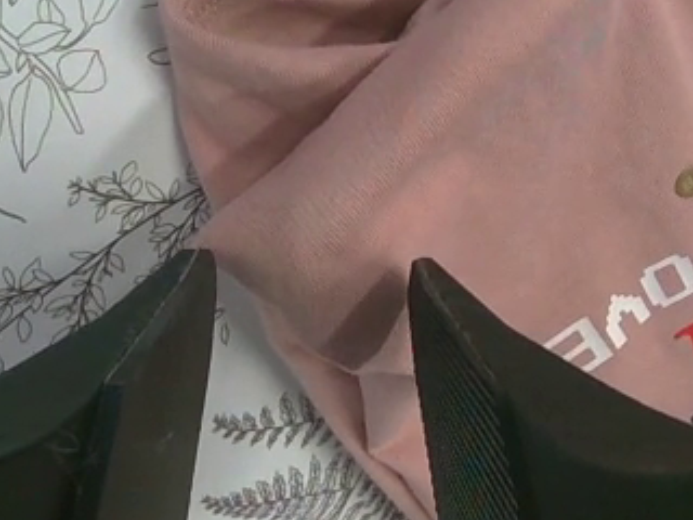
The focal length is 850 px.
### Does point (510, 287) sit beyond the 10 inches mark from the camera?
No.

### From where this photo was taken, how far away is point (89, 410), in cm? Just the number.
8

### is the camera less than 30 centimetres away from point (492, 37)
Yes.

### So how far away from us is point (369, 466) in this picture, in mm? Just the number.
211

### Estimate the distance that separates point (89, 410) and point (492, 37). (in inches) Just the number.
4

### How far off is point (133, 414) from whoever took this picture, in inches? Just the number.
3

